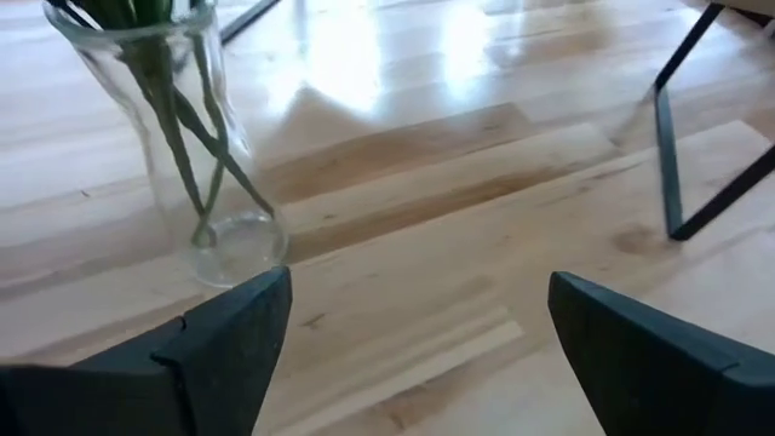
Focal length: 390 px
Operator: Is the vase less than 28 cm from the gripper's fingertips?
[A] No
[B] Yes
Robot: [B] Yes
